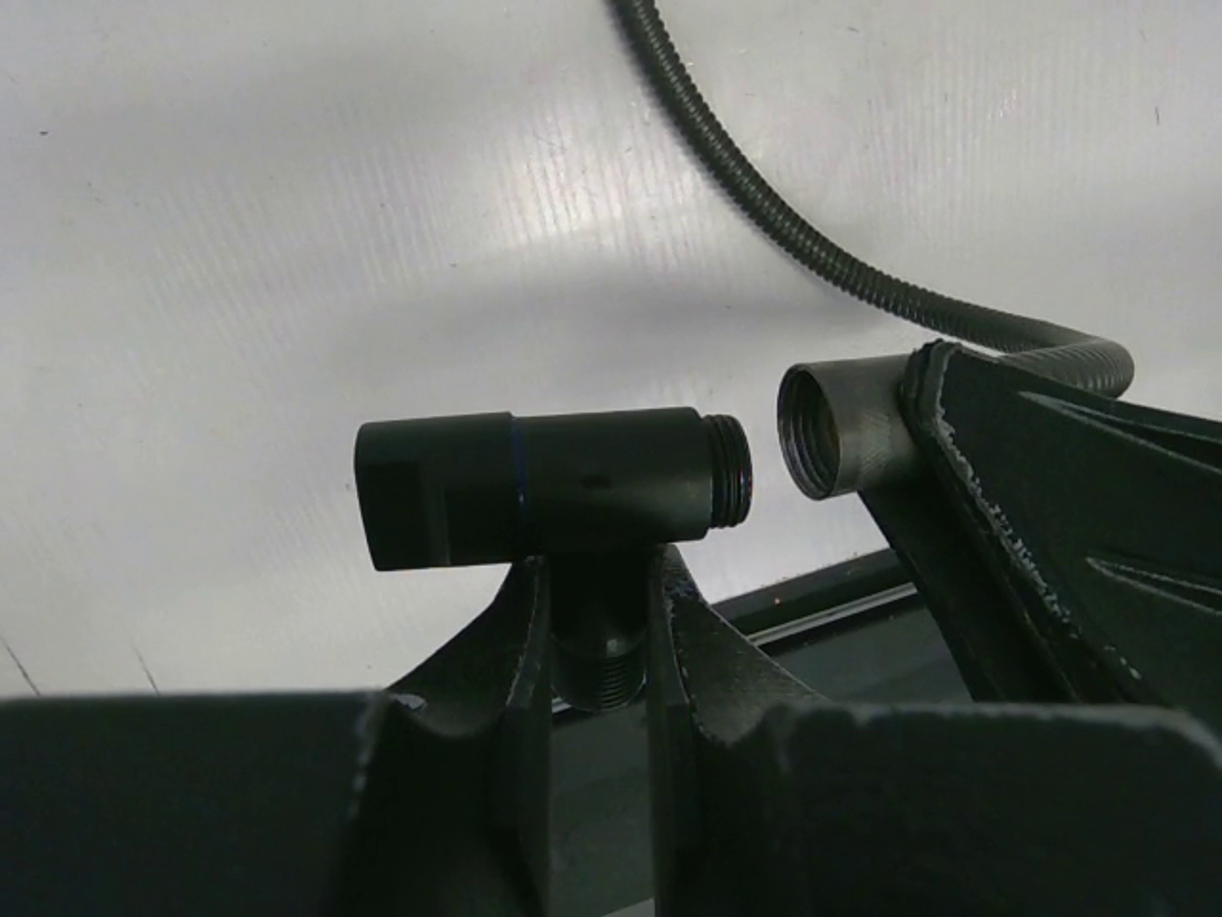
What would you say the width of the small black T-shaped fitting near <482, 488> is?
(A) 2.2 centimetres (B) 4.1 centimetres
(A)

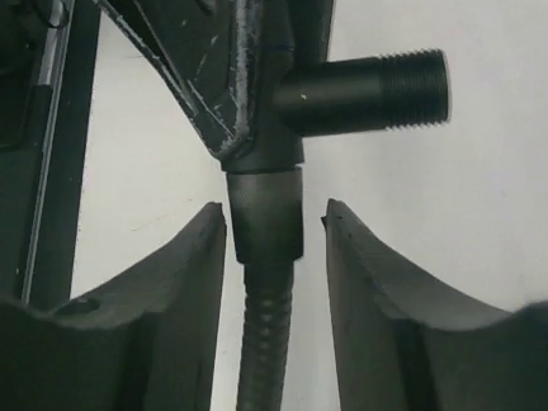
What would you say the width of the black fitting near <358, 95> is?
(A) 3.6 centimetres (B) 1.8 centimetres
(B)

